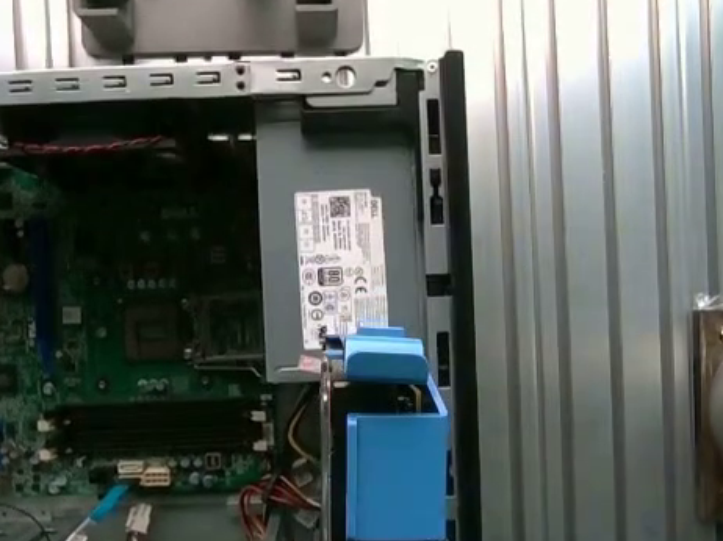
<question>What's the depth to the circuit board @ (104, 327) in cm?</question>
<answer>Around 43.4 cm</answer>
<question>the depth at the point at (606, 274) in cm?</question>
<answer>Around 47.8 cm</answer>
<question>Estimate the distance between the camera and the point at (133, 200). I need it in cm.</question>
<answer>Around 44.0 cm</answer>
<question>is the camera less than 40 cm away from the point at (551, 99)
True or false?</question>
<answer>False</answer>
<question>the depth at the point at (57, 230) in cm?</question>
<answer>Around 43.6 cm</answer>
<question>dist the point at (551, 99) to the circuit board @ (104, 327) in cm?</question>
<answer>Around 37.3 cm</answer>
